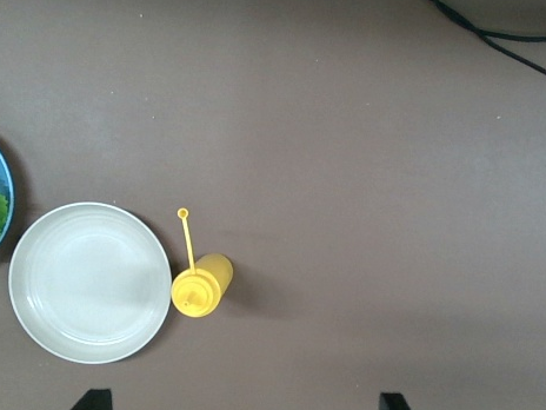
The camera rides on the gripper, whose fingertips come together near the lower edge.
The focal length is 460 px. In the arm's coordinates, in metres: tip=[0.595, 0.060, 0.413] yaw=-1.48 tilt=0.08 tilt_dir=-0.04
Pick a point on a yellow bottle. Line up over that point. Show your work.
Yellow bottle: pixel (199, 288)
Where the gripper would land: (265, 270)
Gap right in the picture ~ -0.060 m
Gap up in the picture ~ 0.001 m
Picture right, in the arm's axes = (cos(yaw), sin(yaw)) = (cos(-1.48), sin(-1.48)) = (0.091, -0.996)
Picture up, in the arm's axes = (-sin(yaw), cos(yaw)) = (0.996, 0.091)
Move = gap right * picture right + gap up * picture up = -0.060 * (0.091, -0.996) + 0.001 * (0.996, 0.091) = (-0.004, 0.060) m
New position = tip + move = (0.595, 0.060) + (-0.004, 0.060) = (0.591, 0.120) m
Distance to move = sqrt((-0.004)**2 + 0.060**2) = 0.060 m
Lined up already (within 0.02 m)? 0.060 >= 0.02, so no
